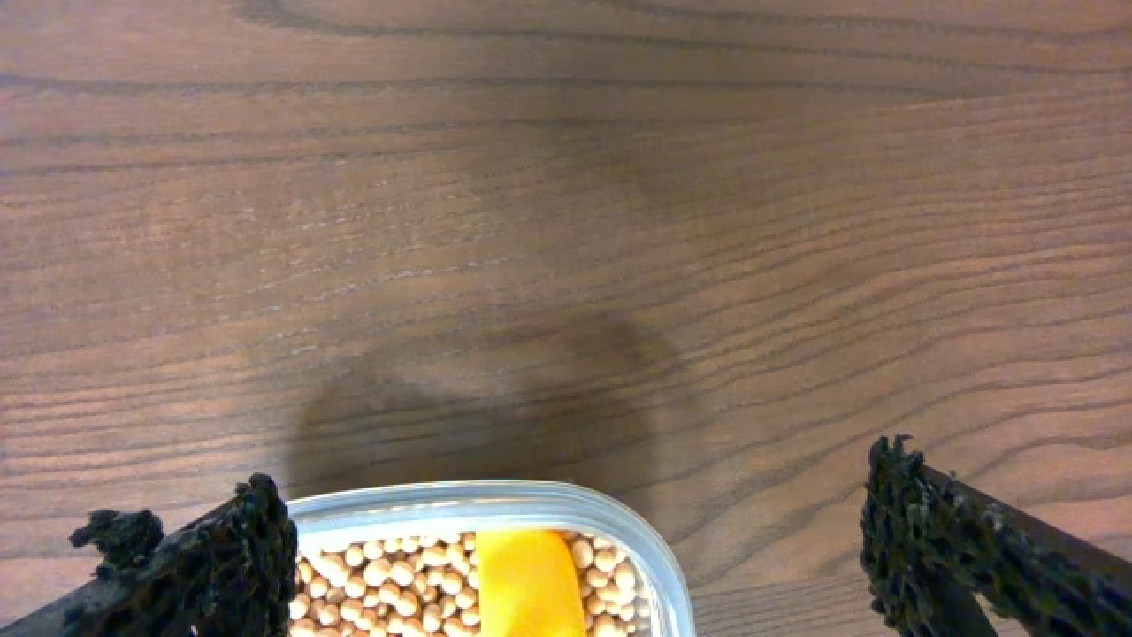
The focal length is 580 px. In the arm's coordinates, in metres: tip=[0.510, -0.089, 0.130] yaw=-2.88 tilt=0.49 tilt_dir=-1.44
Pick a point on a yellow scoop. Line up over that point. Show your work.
Yellow scoop: at (527, 584)
Going straight down, the gripper lands at: (539, 421)
Error right in the image ≈ -0.004 m
Error up in the image ≈ -0.039 m
Image right, in the arm's axes = (cos(yaw), sin(yaw)) = (cos(-2.88), sin(-2.88)) = (-0.966, -0.259)
Image up, in the arm's axes = (-sin(yaw), cos(yaw)) = (0.259, -0.966)
Move = error right * image right + error up * image up = -0.004 * (-0.966, -0.259) + (-0.039) * (0.259, -0.966) = (-0.006, 0.039) m
Goal = tip + move = (0.510, -0.089) + (-0.006, 0.039) = (0.504, -0.050) m
Distance to move = sqrt((-0.006)^2 + 0.039^2) = 0.039 m
Lined up before the move (within 0.02 m)? 0.039 >= 0.02, so no
